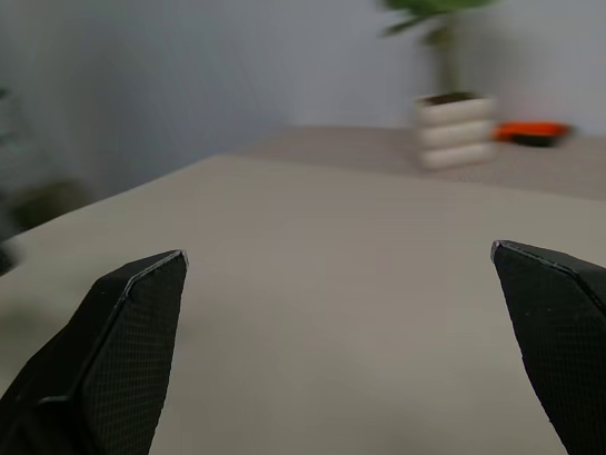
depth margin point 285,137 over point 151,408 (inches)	28.6
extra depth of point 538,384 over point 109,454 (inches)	0.9
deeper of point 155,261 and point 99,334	point 155,261
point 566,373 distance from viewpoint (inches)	2.9
